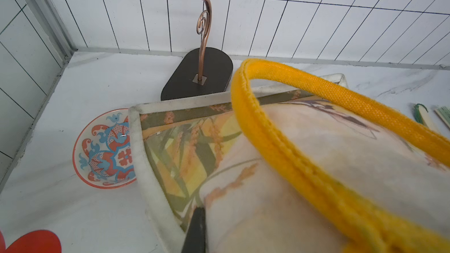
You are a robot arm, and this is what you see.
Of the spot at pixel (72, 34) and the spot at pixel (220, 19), the spot at pixel (72, 34) is lower.
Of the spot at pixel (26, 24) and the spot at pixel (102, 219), the spot at pixel (26, 24) is higher.
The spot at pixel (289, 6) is 12 cm above the countertop.
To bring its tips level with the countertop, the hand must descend 22 cm.
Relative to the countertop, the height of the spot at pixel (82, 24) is 5 cm.
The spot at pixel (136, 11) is 9 cm above the countertop.
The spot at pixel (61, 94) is 0 cm above the countertop.
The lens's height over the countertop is 32 cm.
